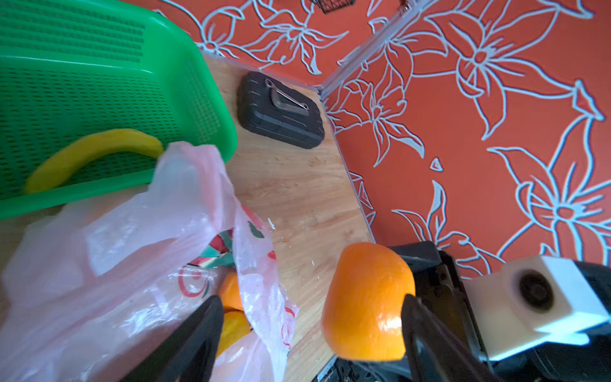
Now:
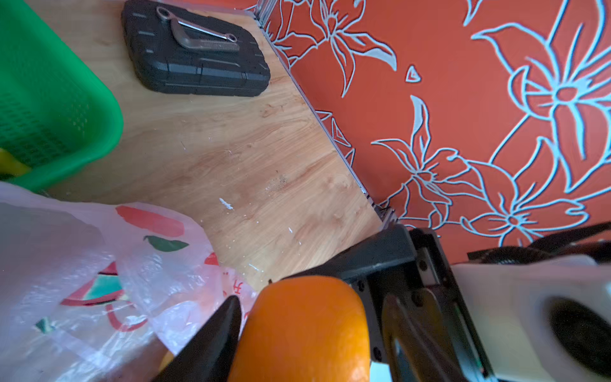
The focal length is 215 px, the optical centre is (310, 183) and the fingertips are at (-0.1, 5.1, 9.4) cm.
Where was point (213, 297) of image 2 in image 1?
[271, 281]
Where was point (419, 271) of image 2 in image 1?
[439, 280]
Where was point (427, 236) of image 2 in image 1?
[448, 257]
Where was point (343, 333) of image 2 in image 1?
[391, 272]
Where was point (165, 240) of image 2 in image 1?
[254, 228]
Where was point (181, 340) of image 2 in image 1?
[250, 299]
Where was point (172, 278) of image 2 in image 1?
[253, 255]
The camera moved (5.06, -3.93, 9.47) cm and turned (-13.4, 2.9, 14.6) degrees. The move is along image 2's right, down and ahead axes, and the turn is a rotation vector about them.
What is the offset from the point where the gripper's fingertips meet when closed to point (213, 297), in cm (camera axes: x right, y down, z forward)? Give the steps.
Same point in image 1: (271, 281)
Lens distortion: small
Without the rotation = (271, 281) rotated by (13.4, -2.9, -14.6) degrees = (281, 233)
Parallax in x = 281 - 213 = 68 px
Pixels from centre = 281 - 310 = -29 px
Depth = (focal length * move right - pixels from centre * move ahead) / parallax = (215 * 5.06 - (-29) * 9.47) / 68 = (1087.9 - (-274.63)) / 68 = 1362.53 / 68 = 20.0 cm
Right of the camera ≈ -9.1 cm
Down from the camera ≈ 9.9 cm
Offset = (right, down, depth) - fingertips = (-9.1, 9.9, 20.0) - (-0.1, 5.1, 9.4) = (-9.0, 4.8, 10.6) cm
Is that point where the fingertips would close? no
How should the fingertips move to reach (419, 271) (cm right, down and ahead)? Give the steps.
Same point in image 1: (439, 280)
Lens distortion: small
Without the rotation = (439, 280) rotated by (13.4, -2.9, -14.6) degrees = (430, 193)
Parallax in y = 193 - 271 = -78 px
Pixels from centre = 193 - 183 = 10 px
Depth = (focal length * move down - pixels from centre * move ahead) / parallax = (215 * (-3.93) - 10 * 9.47) / (-78) = (-844.95 - 94.7) / (-78) = -939.65 / (-78) = 12.0 cm
Right of the camera ≈ 6.0 cm
Down from the camera ≈ 4.6 cm
Offset = (right, down, depth) - fingertips = (6.0, 4.6, 12.0) - (-0.1, 5.1, 9.4) = (6.1, -0.5, 2.6) cm
Is that point where the fingertips would close? no
